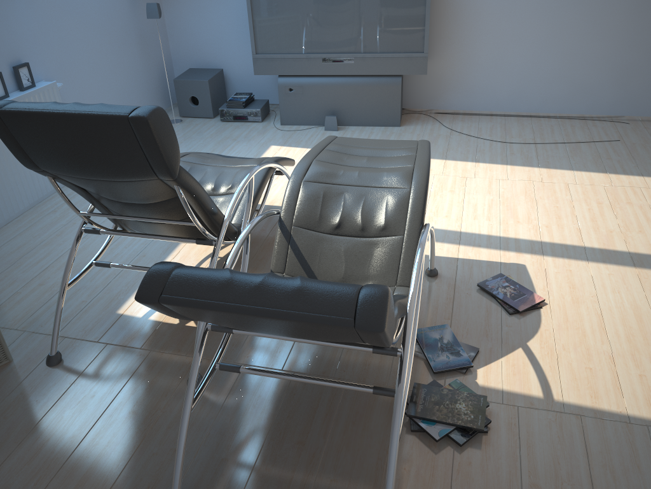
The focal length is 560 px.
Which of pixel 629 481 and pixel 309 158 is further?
pixel 309 158

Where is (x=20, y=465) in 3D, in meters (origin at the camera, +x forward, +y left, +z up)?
(2.25, 1.22, -0.88)

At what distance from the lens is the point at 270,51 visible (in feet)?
17.9

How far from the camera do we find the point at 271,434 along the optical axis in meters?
2.33

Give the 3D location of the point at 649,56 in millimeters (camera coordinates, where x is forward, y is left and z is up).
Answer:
(5128, -2946, 1709)

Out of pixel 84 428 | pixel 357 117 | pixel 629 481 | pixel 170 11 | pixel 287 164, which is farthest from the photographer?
pixel 170 11

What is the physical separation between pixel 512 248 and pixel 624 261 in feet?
2.07

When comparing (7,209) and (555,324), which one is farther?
(7,209)

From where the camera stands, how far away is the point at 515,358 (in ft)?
8.73

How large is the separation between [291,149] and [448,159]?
1.41 meters

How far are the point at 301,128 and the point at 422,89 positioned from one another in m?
1.32

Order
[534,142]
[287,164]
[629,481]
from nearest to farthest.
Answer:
1. [629,481]
2. [287,164]
3. [534,142]

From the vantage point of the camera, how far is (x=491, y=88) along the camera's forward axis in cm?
561

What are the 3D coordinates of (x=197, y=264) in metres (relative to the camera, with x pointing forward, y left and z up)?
(3.50, 0.80, -0.12)

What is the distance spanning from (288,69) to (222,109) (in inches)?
33.4

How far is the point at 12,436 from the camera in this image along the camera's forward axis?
2383mm

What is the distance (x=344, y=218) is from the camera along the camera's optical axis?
276cm

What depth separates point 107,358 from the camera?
2786mm

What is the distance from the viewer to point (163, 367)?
271 centimetres

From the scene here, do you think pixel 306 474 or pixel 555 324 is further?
pixel 555 324

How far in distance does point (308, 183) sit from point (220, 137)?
2906 mm

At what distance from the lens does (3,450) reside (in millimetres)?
2320

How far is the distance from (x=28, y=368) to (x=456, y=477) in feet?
6.73
